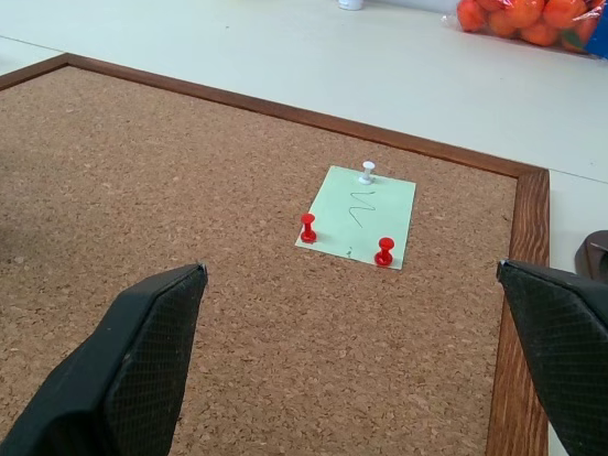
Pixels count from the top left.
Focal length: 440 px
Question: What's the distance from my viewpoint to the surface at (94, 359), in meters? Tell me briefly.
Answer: Roughly 0.062 m from the viewpoint.

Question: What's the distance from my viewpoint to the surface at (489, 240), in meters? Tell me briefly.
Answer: I'd estimate 0.214 m.

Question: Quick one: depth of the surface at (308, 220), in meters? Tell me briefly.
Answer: Looks like 0.200 m.

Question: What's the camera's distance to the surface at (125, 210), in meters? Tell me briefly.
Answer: That's 0.216 m.

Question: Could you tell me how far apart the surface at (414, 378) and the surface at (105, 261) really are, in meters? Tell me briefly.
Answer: I get 0.136 m.

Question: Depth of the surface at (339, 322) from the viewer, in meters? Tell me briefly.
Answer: Roughly 0.169 m from the viewpoint.

